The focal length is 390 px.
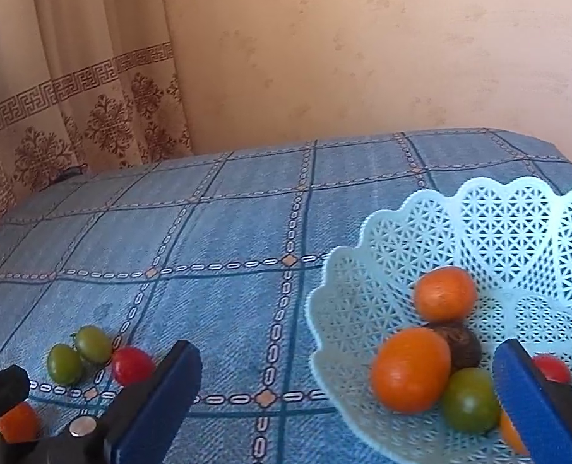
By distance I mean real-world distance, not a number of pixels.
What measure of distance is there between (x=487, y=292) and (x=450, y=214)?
0.198 feet

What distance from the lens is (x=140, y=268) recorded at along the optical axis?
1.133 ft

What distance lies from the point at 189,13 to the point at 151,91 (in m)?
0.259

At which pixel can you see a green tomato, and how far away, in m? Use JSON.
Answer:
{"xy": [469, 398], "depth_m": 0.147}

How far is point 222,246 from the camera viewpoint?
0.348 m

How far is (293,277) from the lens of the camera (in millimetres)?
300

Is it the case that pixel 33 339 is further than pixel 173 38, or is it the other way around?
pixel 173 38

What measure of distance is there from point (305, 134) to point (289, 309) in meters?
0.953

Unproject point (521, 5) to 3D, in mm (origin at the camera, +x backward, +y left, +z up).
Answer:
(-808, -636, 654)

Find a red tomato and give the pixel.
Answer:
(553, 367)

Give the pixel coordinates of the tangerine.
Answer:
[16,422]

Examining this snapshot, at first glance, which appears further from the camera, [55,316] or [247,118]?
[247,118]

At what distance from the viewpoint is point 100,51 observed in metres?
0.705

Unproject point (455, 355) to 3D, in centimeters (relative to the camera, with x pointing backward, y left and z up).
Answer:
(-17.7, -8.5, -6.4)

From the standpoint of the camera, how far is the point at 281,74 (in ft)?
3.495

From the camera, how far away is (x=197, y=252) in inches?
13.63

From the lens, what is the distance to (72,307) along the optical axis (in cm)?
30.9

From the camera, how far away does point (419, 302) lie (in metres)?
0.213

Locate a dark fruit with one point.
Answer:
(458,342)

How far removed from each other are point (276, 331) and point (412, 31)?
0.984m

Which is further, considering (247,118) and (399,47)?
(247,118)
